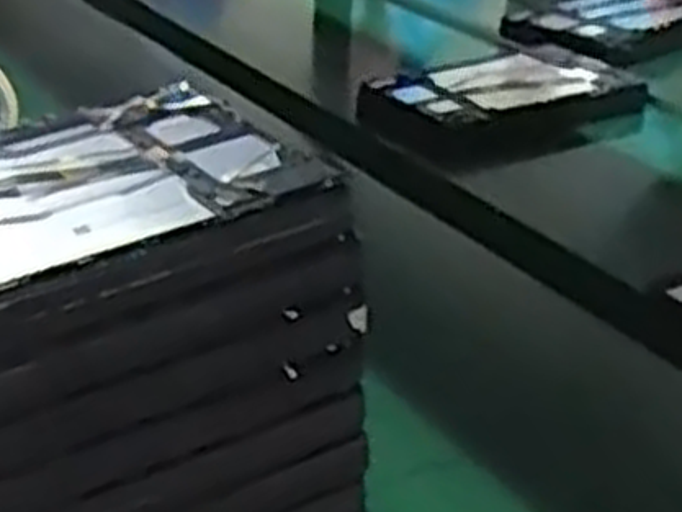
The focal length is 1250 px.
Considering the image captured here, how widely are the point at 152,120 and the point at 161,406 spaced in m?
0.156

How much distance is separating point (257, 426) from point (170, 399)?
5.4 cm

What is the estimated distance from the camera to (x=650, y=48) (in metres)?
1.404

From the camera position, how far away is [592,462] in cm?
79.8

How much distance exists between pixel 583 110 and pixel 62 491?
0.814 m

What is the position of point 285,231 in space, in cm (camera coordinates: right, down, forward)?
(-2.6, -1.1, 56.7)

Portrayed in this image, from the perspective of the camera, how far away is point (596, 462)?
2.618 ft

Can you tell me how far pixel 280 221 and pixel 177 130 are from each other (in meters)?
0.108

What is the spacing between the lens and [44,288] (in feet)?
1.652

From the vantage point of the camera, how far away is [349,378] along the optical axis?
62.1cm

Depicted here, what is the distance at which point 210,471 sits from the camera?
0.597 meters

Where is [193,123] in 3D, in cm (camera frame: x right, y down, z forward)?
(-7.7, -6.9, 65.1)

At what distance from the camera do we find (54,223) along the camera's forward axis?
0.555 meters

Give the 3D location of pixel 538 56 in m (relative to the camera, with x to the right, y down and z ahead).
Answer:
(0.198, -0.204, 1.356)

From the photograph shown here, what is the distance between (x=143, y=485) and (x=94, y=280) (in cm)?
11.5

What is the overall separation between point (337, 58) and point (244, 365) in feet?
3.975

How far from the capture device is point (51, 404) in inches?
20.74

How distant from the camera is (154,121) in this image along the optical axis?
0.634 m
